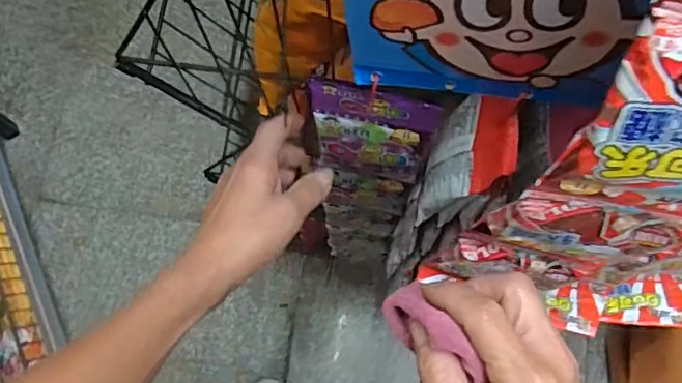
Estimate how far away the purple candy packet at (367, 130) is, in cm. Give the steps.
Opposite edges: (307, 91), (440, 124)
Actual size ≈ 10.6 cm
Apparent size = sqrt((440 - 307)^2 + (124 - 91)^2) = 137 px
Focal length ≈ 600 px
Distance from the camera = focal length * actual size / apparent size = 600 * 10.6 / 137 = 46.4 cm
